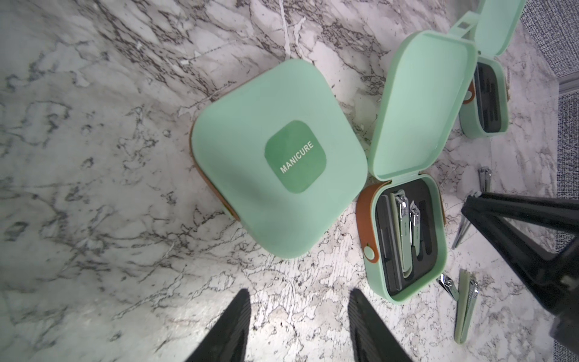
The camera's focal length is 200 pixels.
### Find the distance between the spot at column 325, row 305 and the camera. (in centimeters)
17.2 centimeters

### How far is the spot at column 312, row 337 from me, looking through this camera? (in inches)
6.5 inches

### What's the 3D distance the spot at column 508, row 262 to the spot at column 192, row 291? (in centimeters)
22.0 centimeters

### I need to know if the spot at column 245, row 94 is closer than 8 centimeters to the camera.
No

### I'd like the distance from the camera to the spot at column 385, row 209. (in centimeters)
18.8 centimeters

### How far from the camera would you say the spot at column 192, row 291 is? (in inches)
5.0 inches

